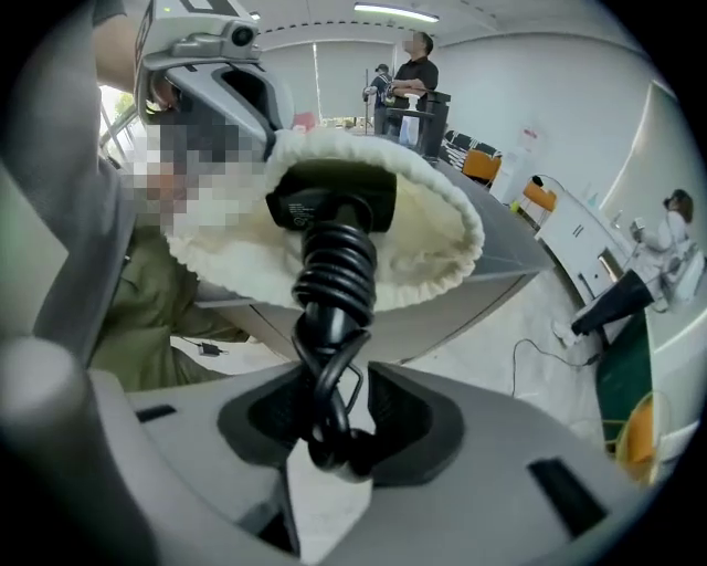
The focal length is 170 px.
Prompt: How far from the camera would you say the spot at pixel x=405, y=139 is?
A. 111.7 cm B. 26.1 cm C. 68.8 cm D. 42.3 cm
Response: D

Prompt: Work out how far the spot at pixel x=462, y=343 is from the camera's viewpoint.
A. 80.6 cm B. 281.1 cm C. 43.2 cm D. 150.5 cm
Response: A

Prompt: Say how much deeper the spot at pixel x=475, y=168 sits than the spot at pixel x=430, y=367.
A. 75.8 cm B. 112.9 cm
Response: B

Prompt: What's the range from the camera to the spot at pixel x=379, y=129?
A. 1098.9 cm B. 118.1 cm C. 248.4 cm D. 522.4 cm
Response: C

Prompt: Which object lies further away from the lens, the spot at pixel x=487, y=223 or the spot at pixel x=488, y=203?
A. the spot at pixel x=487, y=223 B. the spot at pixel x=488, y=203
Response: B

